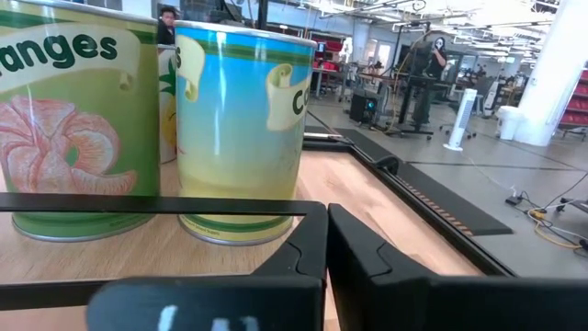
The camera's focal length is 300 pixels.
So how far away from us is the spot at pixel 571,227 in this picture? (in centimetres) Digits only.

269.6

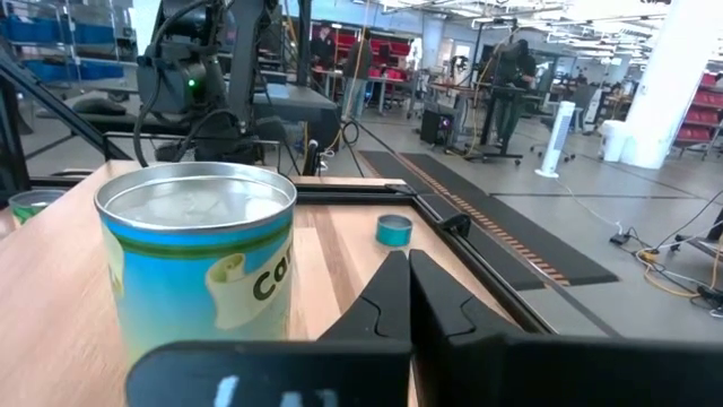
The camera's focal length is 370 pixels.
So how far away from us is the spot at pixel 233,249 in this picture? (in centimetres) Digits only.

12.0

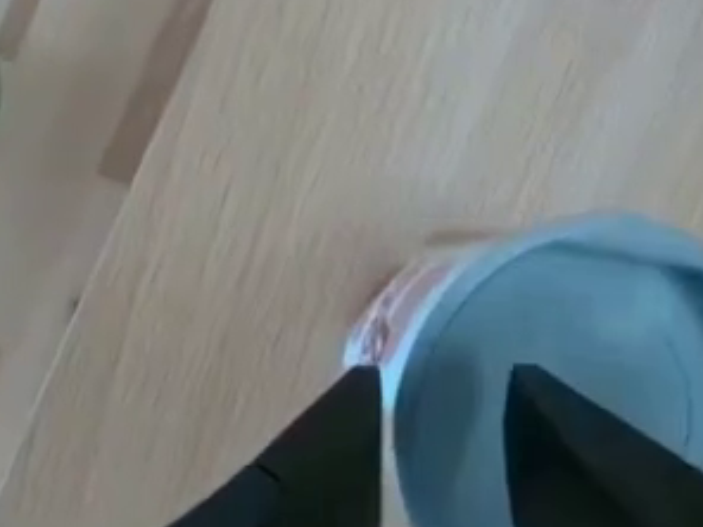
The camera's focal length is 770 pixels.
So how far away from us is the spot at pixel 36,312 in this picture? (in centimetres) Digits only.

28.6

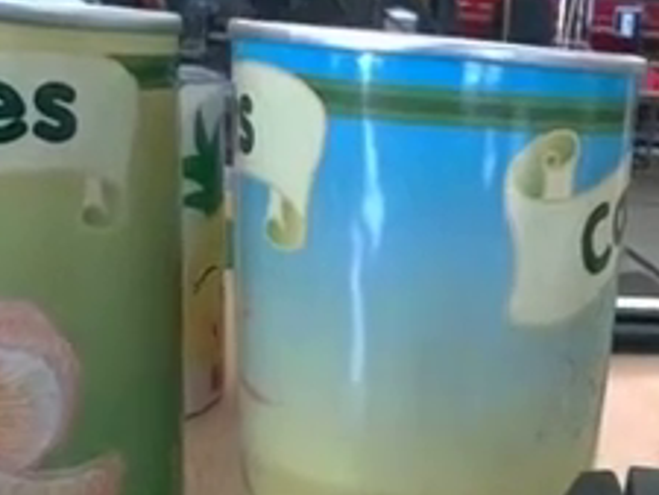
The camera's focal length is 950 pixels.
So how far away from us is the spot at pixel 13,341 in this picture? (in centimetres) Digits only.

18.0

